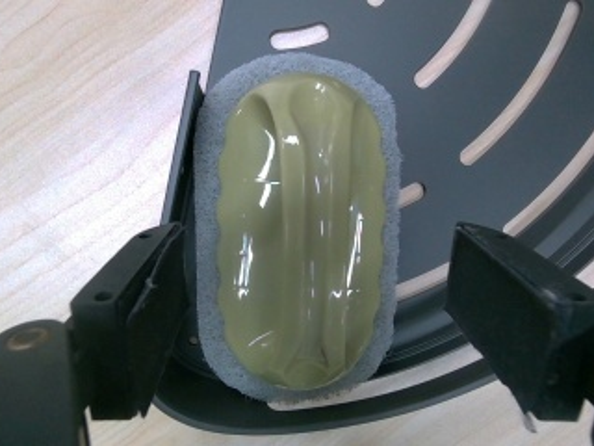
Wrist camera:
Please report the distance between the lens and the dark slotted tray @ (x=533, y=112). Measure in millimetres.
Estimated at 189 mm.
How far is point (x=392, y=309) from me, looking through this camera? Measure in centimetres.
Roughly 16.3 cm.
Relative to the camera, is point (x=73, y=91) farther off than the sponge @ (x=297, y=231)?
Yes
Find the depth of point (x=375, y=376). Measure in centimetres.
18.9 cm or so.
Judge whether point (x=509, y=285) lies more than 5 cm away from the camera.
Yes
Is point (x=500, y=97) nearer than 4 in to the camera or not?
No
